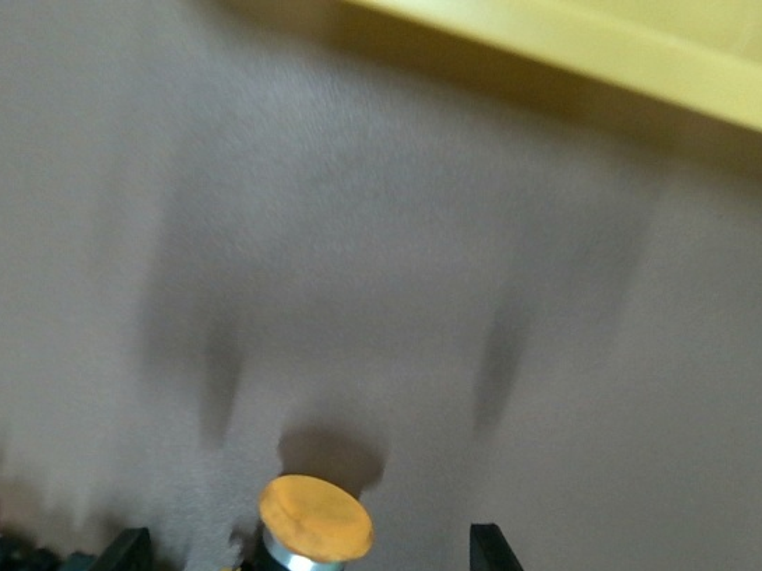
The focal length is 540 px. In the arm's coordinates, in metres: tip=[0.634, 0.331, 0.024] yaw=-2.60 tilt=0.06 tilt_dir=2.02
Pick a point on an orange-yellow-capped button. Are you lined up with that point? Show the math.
Orange-yellow-capped button: pixel (313, 521)
Going straight down, the gripper lands at: (311, 535)
Offset right in the image: about 0.001 m
Offset up in the image: about 0.004 m
Image right, in the arm's axes = (cos(yaw), sin(yaw)) = (cos(-2.60), sin(-2.60)) = (-0.857, -0.516)
Image up, in the arm's axes = (-sin(yaw), cos(yaw)) = (0.516, -0.857)
Move = offset right * image right + offset up * image up = 0.001 * (-0.857, -0.516) + 0.004 * (0.516, -0.857) = (0.001, -0.004) m
New position = tip + move = (0.634, 0.331) + (0.001, -0.004) = (0.635, 0.327) m
Distance to move = sqrt(0.001^2 + (-0.004)^2) = 0.004 m
Lined up (within 0.02 m)? 0.004 < 0.02, so yes
